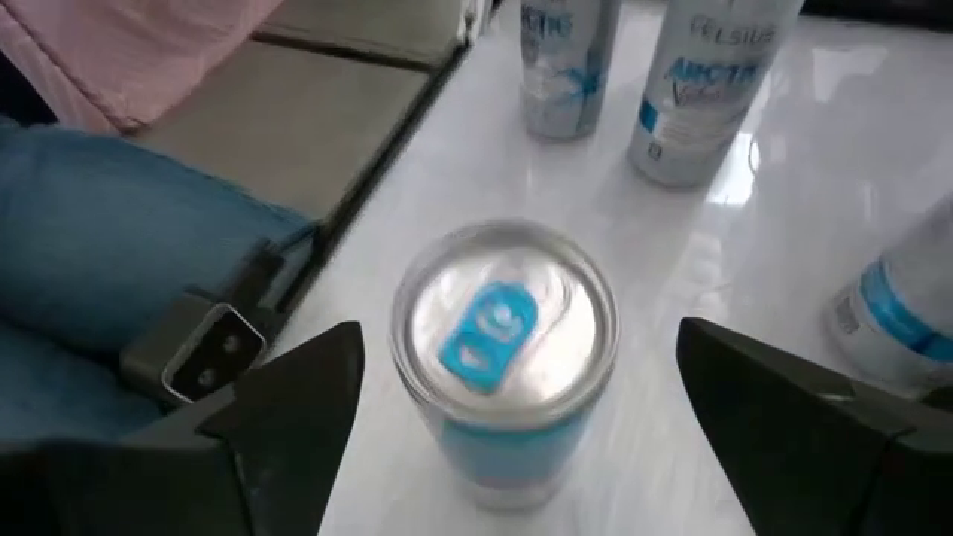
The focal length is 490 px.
**Question:** How far in the gripper's pointing direction does the can at (568, 27) lie beyond the fingertips? Reply in plain English.
**Answer:** Projected onto the approach axis, the distance from the fingertips to the can at (568, 27) comes to 196 mm.

**Question:** Alignment to the can at (568, 27), two components please: lateral and vertical. Reply in plain English.
**Answer:** To point right at the can at (568, 27), I need to shift 38 mm to the right and 84 mm up.

